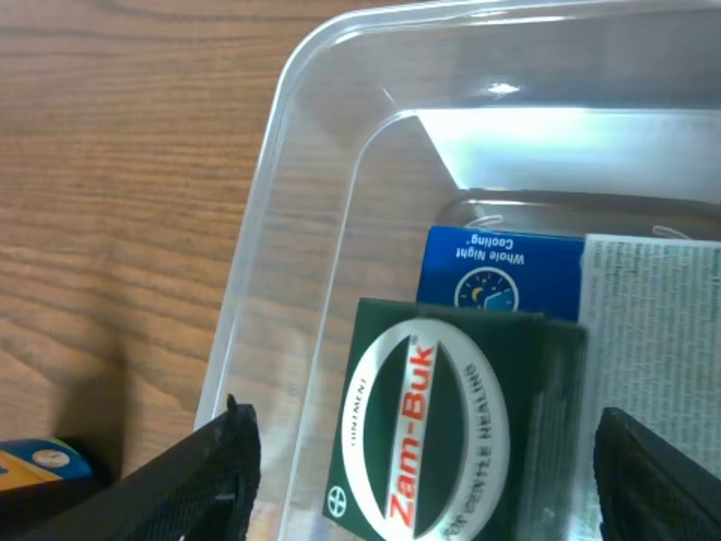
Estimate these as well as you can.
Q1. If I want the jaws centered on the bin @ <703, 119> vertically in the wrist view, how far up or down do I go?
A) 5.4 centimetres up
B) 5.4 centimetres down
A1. A

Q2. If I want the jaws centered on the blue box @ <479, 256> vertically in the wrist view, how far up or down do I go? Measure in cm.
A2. 0.9 centimetres up

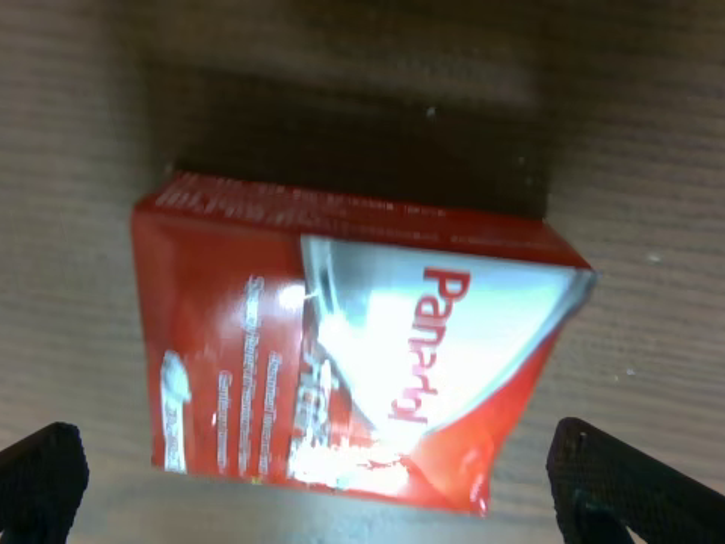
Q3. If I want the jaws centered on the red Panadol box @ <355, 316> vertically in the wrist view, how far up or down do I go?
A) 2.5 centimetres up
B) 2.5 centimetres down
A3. A

